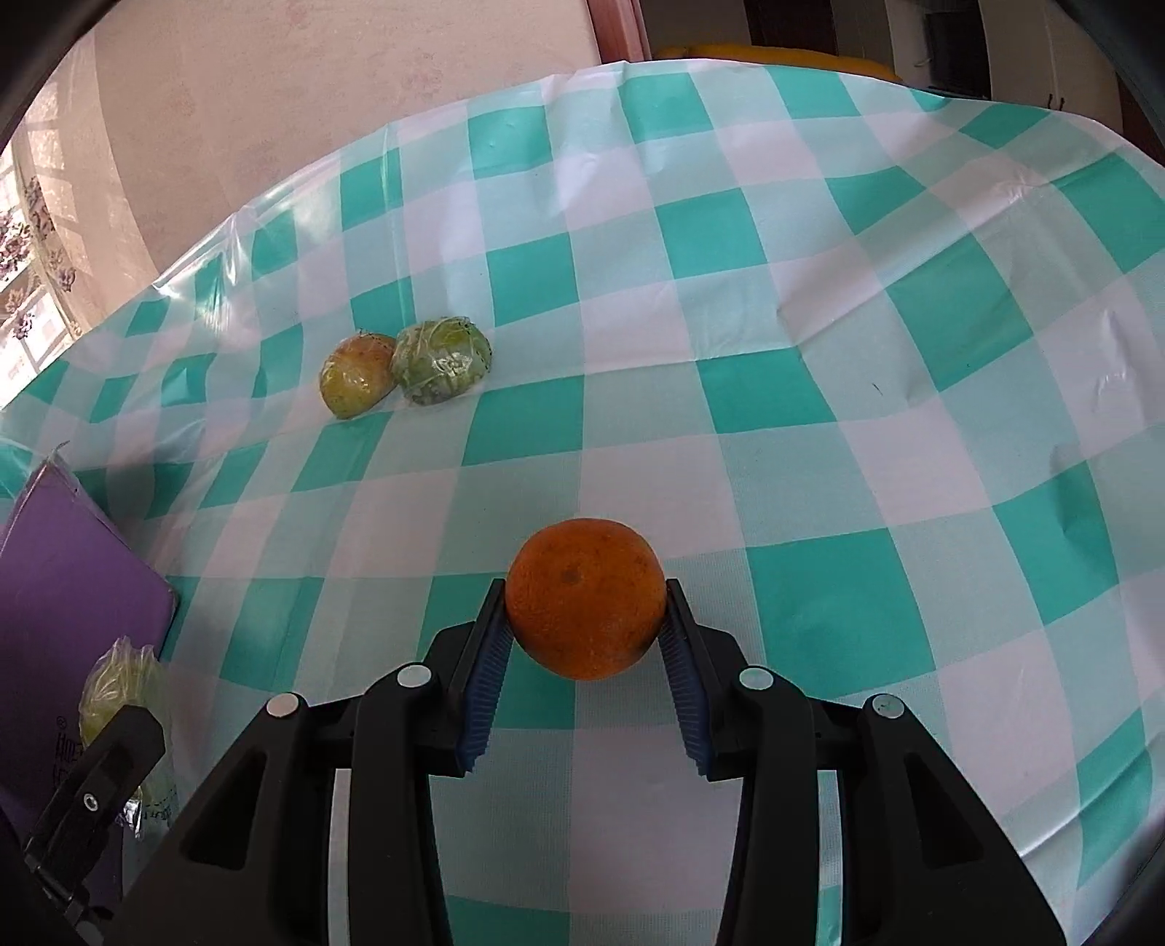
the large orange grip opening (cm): 4
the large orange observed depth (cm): 10
